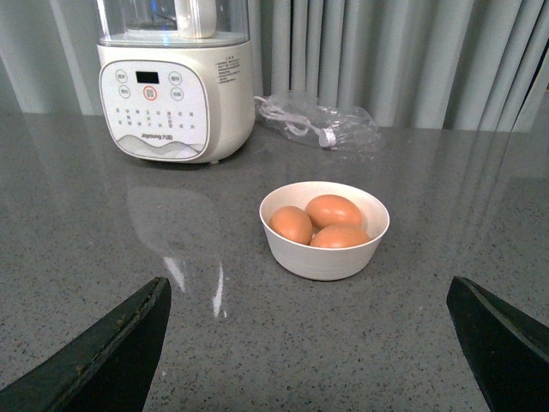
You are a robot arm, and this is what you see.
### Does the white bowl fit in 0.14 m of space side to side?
Yep.

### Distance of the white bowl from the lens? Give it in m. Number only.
0.281

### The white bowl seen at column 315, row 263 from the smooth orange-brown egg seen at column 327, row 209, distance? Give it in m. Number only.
0.073

